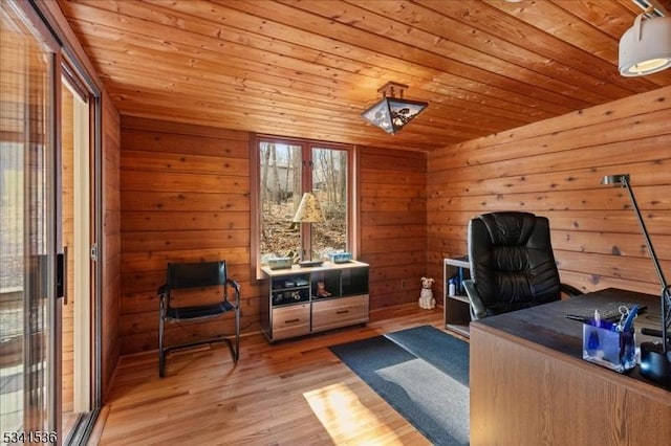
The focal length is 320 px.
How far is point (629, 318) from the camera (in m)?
1.070
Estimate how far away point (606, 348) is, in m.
1.061
